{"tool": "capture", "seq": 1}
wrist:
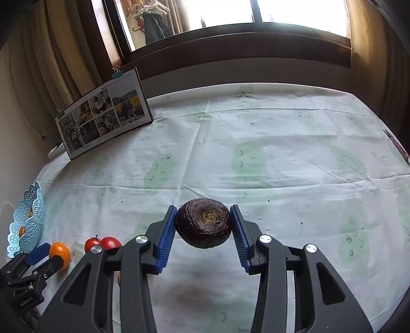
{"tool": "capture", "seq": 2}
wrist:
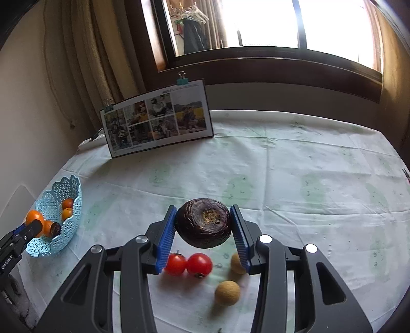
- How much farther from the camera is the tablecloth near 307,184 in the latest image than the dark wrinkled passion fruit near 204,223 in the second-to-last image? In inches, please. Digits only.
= 5
